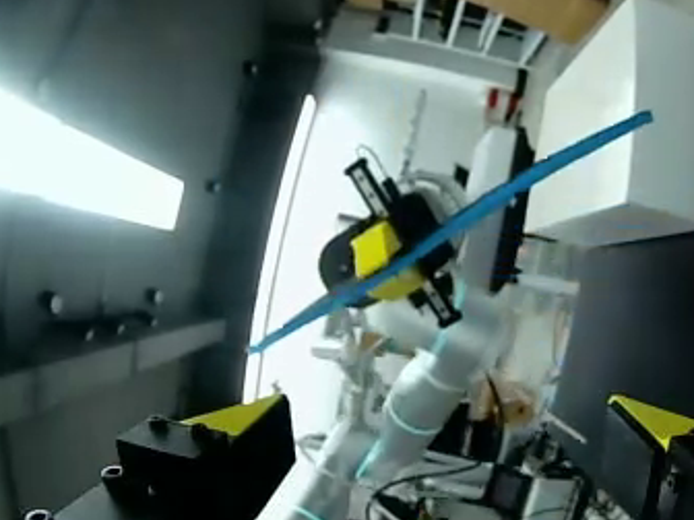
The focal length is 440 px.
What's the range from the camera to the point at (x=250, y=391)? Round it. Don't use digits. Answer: five hundred five centimetres
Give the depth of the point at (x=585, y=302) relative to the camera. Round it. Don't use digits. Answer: seventy-three centimetres
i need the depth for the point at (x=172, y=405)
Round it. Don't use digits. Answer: four hundred eighty-two centimetres
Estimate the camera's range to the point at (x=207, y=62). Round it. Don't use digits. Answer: three hundred ninety-four centimetres
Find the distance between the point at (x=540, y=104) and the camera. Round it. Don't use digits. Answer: three hundred ninety-five centimetres
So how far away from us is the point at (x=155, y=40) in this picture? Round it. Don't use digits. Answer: three hundred centimetres
